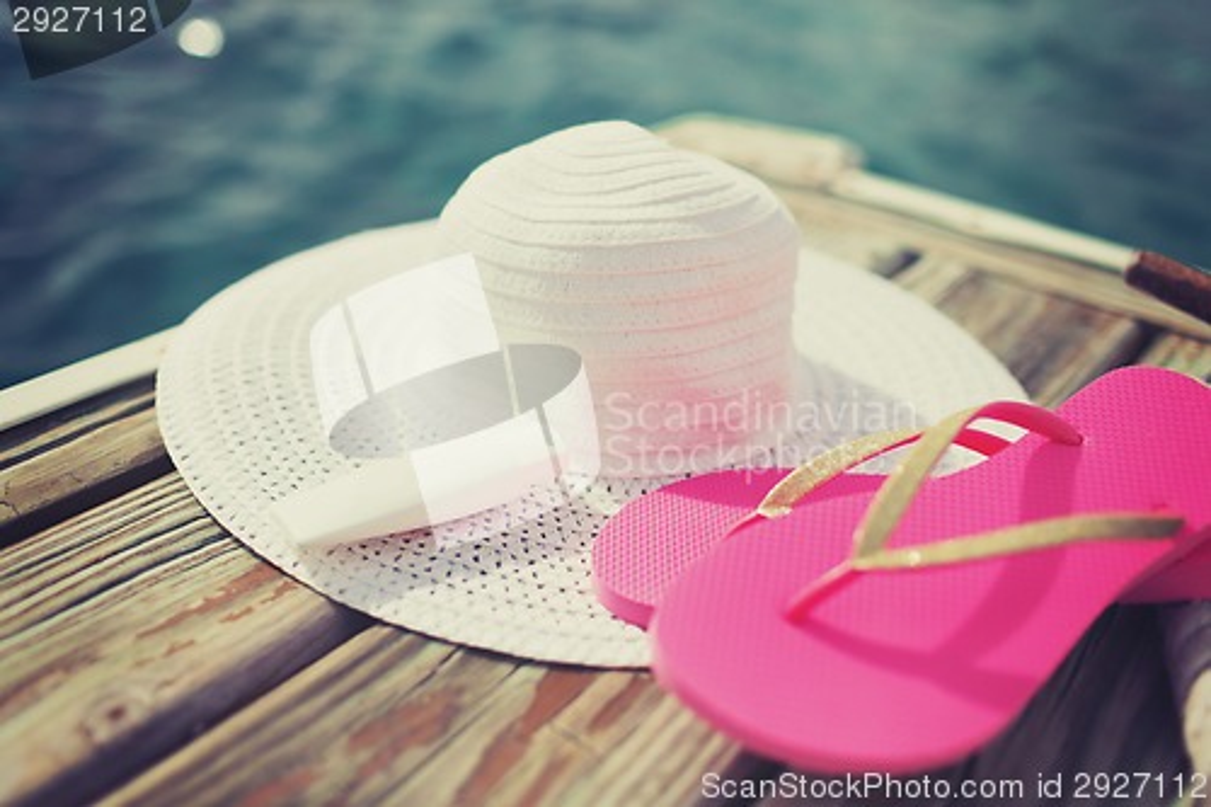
1. Which of these two is further from the camera: the white sun hat, the gold flip flop strap @ <1020, 539>?
white sun hat
2. How much is the distance from the gold flip flop strap @ <1020, 539> to the white sun hat @ <572, 357>? Use cm. Just the number.
20
